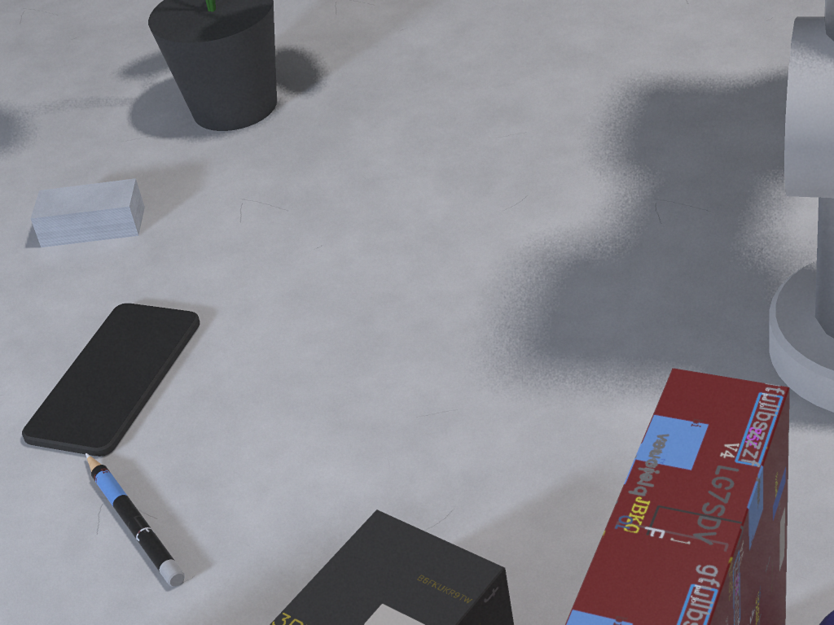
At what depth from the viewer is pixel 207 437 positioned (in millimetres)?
1045

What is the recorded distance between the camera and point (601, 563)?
0.633 m

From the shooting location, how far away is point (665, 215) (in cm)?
116.5

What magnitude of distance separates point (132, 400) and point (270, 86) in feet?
1.248

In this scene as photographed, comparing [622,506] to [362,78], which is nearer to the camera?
[622,506]

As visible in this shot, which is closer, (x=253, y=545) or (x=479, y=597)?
(x=479, y=597)

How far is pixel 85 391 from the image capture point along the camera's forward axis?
42.81 inches

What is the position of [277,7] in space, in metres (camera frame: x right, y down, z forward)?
(-0.137, -0.298, 1.511)

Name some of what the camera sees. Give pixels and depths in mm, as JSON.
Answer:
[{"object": "block", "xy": [88, 212], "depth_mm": 1226}, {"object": "phone", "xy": [111, 379], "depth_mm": 1093}]

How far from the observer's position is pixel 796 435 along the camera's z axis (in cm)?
96.9

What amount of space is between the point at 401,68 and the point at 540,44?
0.126 metres

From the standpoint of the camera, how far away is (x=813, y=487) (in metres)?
0.934

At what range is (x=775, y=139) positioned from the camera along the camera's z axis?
1.221m

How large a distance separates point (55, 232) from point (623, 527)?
718 millimetres

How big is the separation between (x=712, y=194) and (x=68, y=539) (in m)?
0.540

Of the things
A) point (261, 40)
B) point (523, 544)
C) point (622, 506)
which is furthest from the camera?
point (261, 40)

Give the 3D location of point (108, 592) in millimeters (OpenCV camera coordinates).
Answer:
(-189, 172, 948)

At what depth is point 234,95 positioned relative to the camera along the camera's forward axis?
131.8 centimetres
